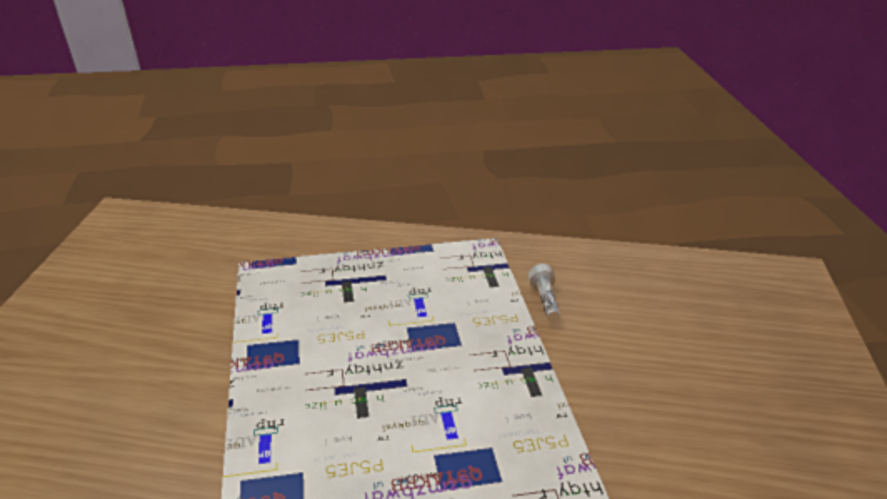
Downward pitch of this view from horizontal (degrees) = 36
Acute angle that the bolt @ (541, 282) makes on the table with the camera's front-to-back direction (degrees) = 5
